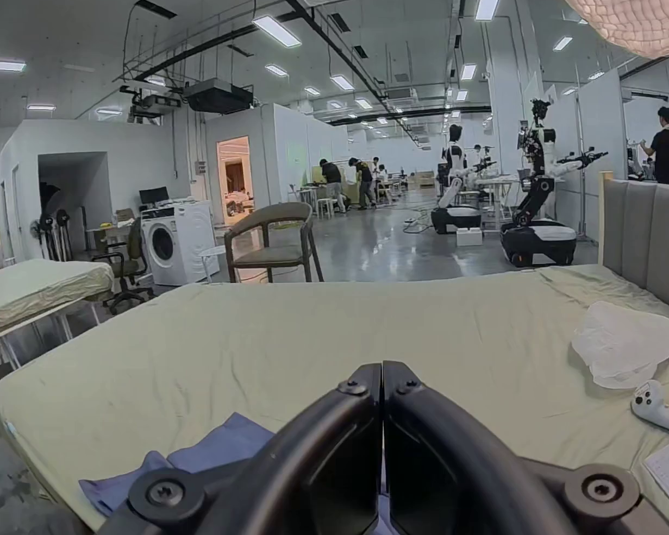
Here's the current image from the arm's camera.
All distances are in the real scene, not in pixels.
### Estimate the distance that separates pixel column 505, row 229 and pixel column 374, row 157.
5.69 meters.

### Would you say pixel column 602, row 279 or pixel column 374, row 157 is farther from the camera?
Pixel column 374, row 157.

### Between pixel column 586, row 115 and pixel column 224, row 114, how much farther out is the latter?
5.25 meters.

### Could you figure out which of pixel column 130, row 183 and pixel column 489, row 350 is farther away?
Pixel column 130, row 183.

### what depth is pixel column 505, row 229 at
2.59 meters.

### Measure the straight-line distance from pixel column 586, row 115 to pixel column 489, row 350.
3.26 meters.

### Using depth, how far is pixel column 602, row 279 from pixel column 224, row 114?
8.81 meters.

